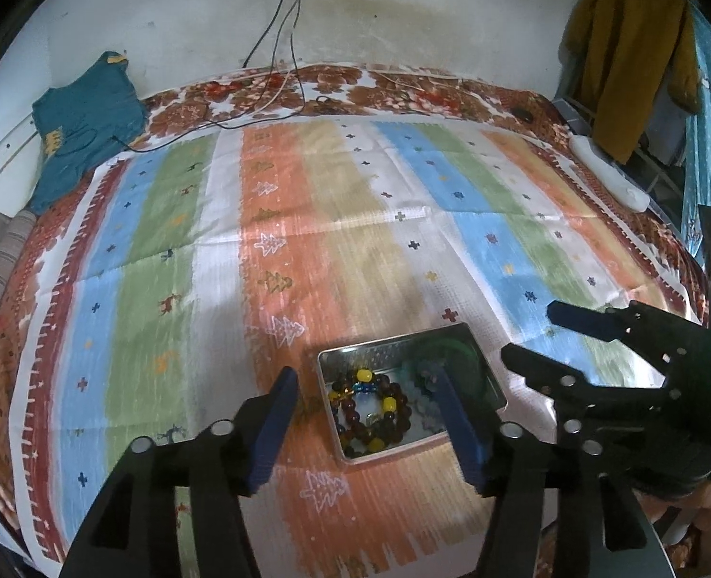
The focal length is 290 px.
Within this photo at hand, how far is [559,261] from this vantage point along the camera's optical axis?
425mm

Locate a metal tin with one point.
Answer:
(399, 344)

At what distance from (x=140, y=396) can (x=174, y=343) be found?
0.072 m

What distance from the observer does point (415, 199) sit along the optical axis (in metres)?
0.460

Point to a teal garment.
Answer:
(79,124)

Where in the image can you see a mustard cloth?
(633, 56)

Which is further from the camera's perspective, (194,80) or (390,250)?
(194,80)

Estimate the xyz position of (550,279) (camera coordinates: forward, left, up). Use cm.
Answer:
(39.4, -31.0, 1.8)

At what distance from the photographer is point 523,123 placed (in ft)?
2.725

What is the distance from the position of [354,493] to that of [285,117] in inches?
29.60

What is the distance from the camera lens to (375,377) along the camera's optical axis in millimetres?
273

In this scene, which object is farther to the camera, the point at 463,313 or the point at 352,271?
the point at 352,271

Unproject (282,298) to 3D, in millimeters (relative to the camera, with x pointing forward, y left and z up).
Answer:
(326, 82, -10)

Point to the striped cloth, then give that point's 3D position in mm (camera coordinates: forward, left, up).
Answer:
[313, 234], at (394, 57, 74)

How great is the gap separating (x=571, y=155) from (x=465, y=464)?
119.8 centimetres

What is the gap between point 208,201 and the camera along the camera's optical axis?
1.374 ft

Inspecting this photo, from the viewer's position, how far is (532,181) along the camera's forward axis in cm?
59.0

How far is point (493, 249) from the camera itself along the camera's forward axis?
0.415 meters

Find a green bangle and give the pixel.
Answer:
(461, 358)

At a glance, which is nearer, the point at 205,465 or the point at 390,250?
the point at 205,465

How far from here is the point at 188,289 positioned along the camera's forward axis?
315mm

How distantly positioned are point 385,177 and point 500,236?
221mm
